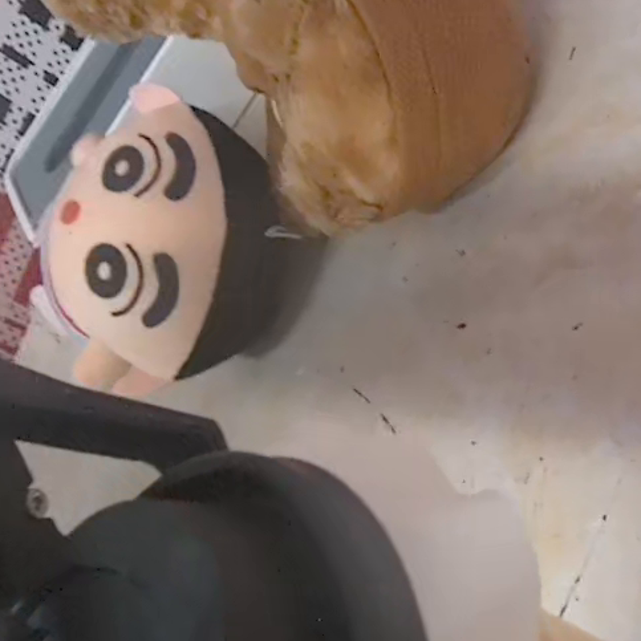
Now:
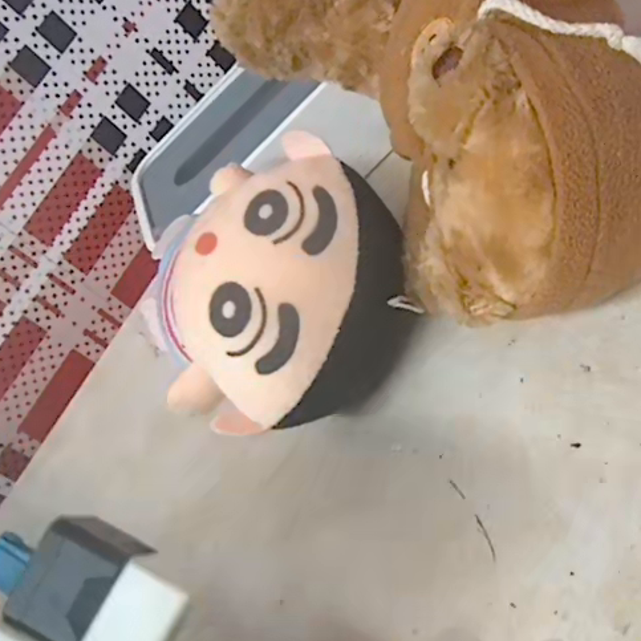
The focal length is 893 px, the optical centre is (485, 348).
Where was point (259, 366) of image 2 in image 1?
[146, 320]
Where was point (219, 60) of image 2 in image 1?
[70, 42]
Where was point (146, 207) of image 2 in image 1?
[22, 203]
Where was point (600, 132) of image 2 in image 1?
[422, 15]
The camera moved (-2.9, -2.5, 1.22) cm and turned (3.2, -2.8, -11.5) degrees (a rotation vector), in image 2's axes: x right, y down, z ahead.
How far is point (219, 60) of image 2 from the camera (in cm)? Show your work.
In image 1: (70, 42)
Lens distortion: small, but non-square pixels can throw off triangulation
Estimated depth ≈ 73.1 cm
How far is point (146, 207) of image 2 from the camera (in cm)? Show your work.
In image 1: (22, 203)
Lens distortion: small, but non-square pixels can throw off triangulation
Estimated depth ≈ 57.1 cm
